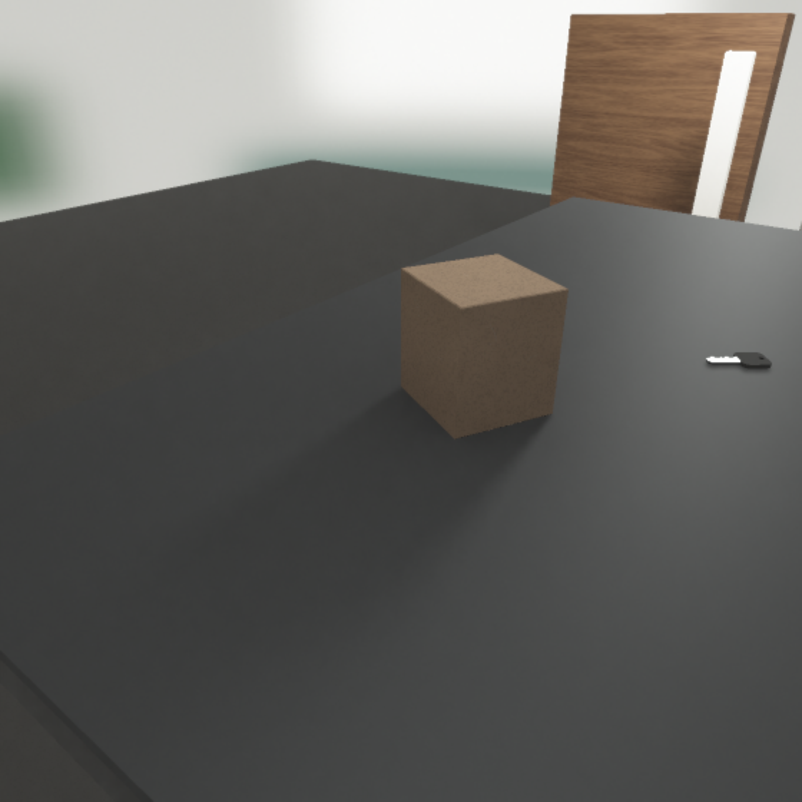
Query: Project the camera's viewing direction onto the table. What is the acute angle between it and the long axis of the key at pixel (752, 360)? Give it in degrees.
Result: approximately 88°
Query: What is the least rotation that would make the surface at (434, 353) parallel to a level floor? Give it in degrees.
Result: approximately 90°
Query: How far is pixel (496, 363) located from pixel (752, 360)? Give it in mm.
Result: approximately 247 mm
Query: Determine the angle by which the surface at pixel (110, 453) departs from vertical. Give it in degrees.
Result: approximately 90°
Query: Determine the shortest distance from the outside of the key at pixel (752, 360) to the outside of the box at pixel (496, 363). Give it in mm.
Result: approximately 161 mm
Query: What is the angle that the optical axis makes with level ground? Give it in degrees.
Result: approximately 29°
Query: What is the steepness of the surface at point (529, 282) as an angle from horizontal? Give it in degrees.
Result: approximately 0°
